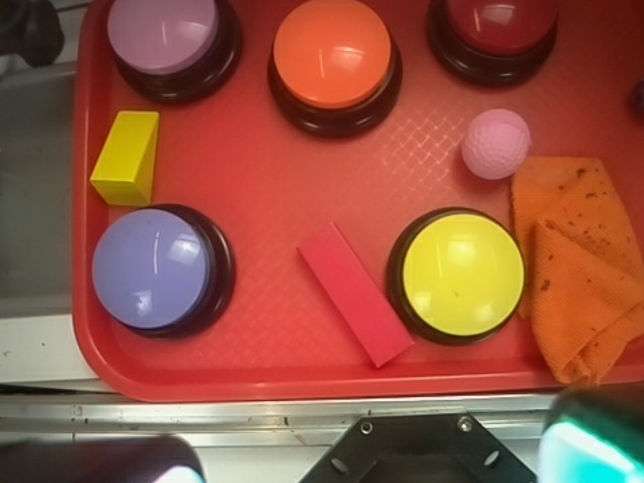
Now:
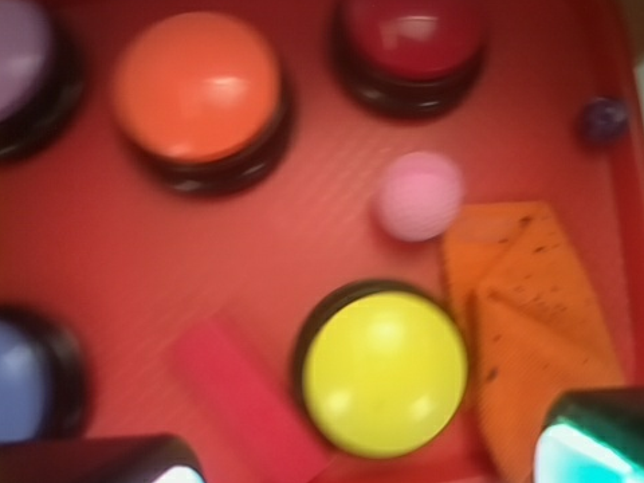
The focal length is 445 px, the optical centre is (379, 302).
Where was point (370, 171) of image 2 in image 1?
[457, 126]
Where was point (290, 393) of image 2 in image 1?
[383, 292]
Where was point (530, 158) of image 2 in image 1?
[588, 123]
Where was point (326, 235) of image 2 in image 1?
[419, 174]
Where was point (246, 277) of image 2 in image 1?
[355, 201]
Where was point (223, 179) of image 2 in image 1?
[345, 124]
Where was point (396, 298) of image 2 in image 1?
[473, 218]
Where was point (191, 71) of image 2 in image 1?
[330, 40]
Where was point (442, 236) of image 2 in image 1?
[511, 179]
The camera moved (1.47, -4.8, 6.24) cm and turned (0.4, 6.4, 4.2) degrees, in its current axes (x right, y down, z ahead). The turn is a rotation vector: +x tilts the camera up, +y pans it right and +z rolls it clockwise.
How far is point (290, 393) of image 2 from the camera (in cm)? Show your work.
Same point in image 1: (383, 292)
Lens distortion: small
Corrected for the turn = (383, 292) rotated by (-0.4, -6.4, -4.2) degrees = (333, 297)
Parallax in y = 297 − 393 = -96 px
Pixels from centre = 297 − 302 = -5 px
Depth = (focal length × move down − pixels from centre × move ahead) / parallax = (445 × (-4.8) − (-5) × 6.24) / (-96) = (-2136 − (-31.2)) / (-96) = -2104.8 / (-96) = 21.9 cm
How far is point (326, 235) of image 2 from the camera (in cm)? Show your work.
Same point in image 1: (419, 174)
Lens distortion: small
Corrected for the turn = (419, 174) rotated by (-0.4, -6.4, -4.2) degrees = (360, 177)
Parallax in y = 177 − 235 = -58 px
Pixels from centre = 177 − 302 = -125 px
Depth = (focal length × move down − pixels from centre × move ahead) / parallax = (445 × (-4.8) − (-125) × 6.24) / (-58) = (-2136 − (-780)) / (-58) = -1356 / (-58) = 23.4 cm
